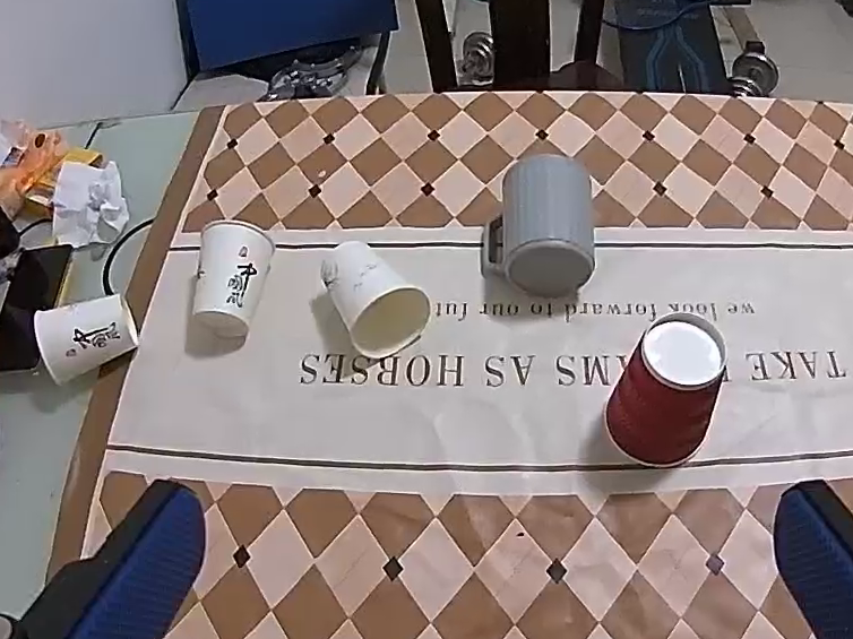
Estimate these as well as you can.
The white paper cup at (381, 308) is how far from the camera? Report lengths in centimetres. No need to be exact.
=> 57 cm.
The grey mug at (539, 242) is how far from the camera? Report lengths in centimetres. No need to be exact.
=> 57 cm.
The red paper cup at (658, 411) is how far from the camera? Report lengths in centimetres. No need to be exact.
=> 47 cm.
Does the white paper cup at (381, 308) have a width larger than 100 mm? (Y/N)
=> N.
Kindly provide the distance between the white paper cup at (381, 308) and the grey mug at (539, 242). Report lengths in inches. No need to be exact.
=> 6 in.
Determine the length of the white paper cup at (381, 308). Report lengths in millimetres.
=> 101 mm.
